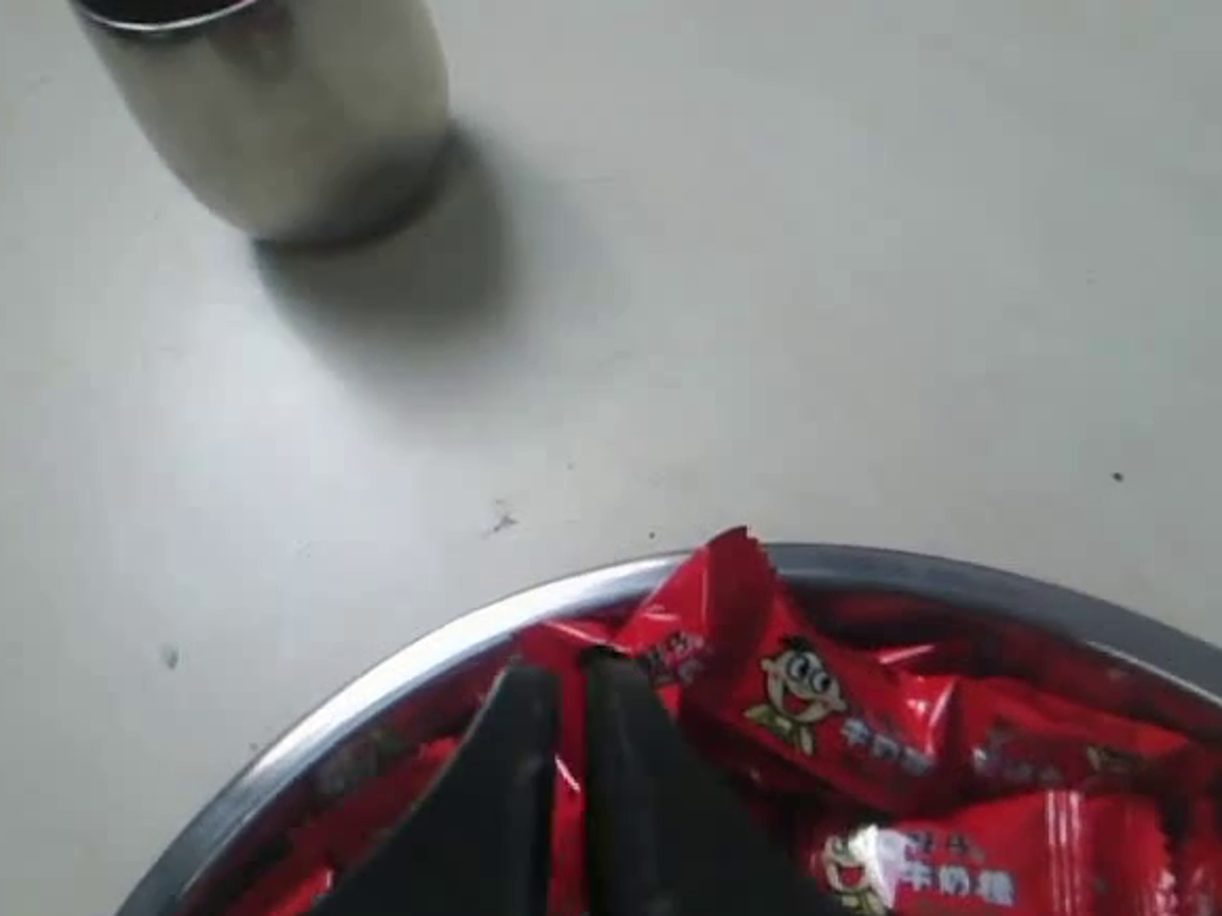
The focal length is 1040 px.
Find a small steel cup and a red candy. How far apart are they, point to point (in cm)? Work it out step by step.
Small steel cup: pixel (296, 115), depth: about 22.9 cm
Red candy: pixel (986, 885), depth: about 14.0 cm
Difference in the image plane: about 17.6 cm
Depth difference = 22.9 - 14.0 = 8.9 cm
Straight-line distance = sqrt(difference in the image plane^2 + depth difference^2) = sqrt(17.6^2 + 8.9^2) = 19.7 cm
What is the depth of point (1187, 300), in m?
0.218
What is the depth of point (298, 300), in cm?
26.8
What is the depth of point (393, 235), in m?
0.272
